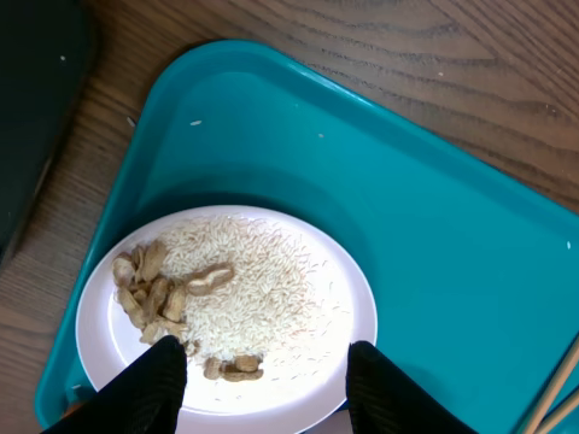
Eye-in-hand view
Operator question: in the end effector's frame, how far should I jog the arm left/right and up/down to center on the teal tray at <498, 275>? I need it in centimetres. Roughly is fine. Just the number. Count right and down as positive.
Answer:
16, 8
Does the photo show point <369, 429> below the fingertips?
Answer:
yes
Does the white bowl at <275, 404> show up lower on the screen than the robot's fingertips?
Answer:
yes
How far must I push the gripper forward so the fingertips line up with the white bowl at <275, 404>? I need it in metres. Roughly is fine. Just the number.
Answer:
0.12
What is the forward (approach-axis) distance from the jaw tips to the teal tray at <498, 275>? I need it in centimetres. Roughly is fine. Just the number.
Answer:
15
